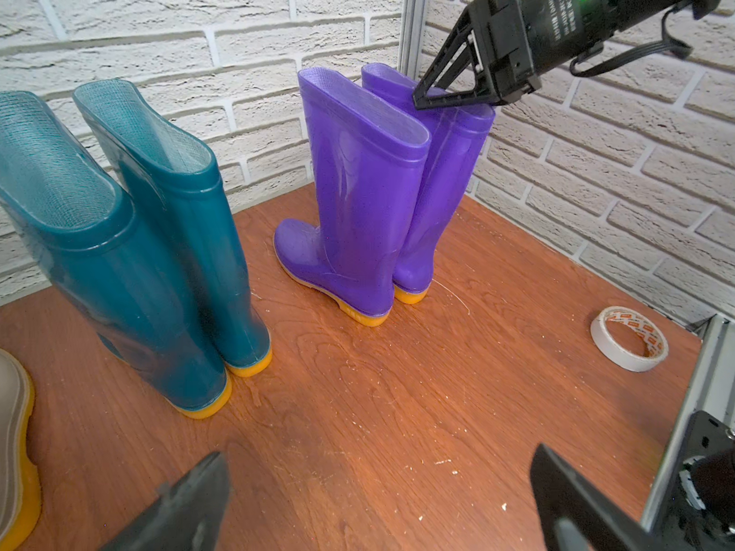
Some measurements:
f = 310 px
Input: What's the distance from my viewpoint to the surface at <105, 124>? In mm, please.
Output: 230 mm
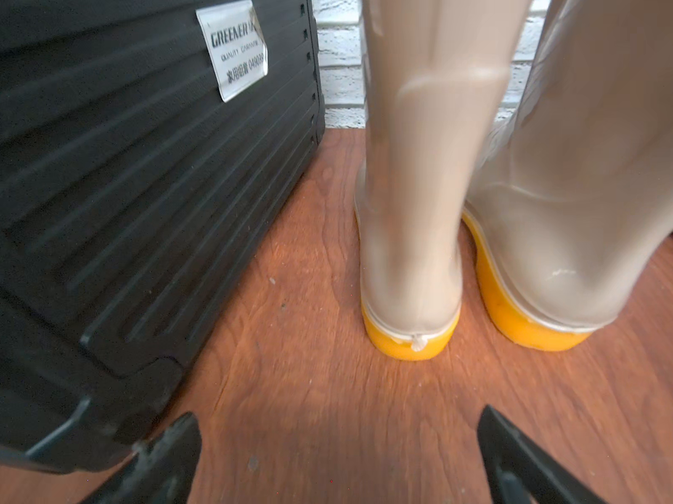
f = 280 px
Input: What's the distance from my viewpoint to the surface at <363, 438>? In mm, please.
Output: 144 mm
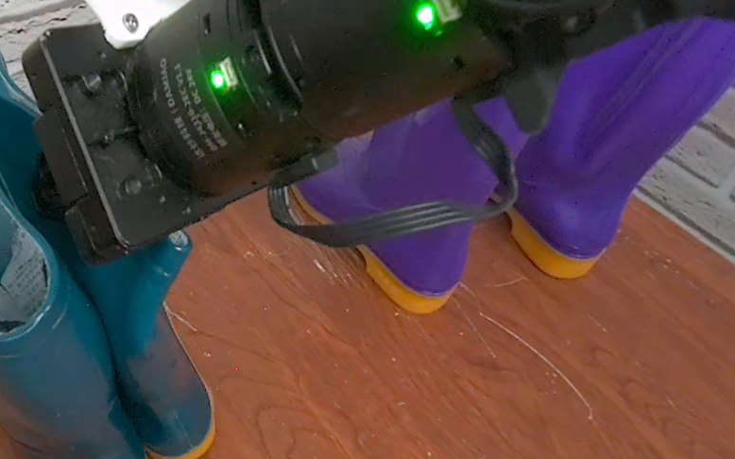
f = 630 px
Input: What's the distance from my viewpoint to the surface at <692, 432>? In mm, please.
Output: 550 mm
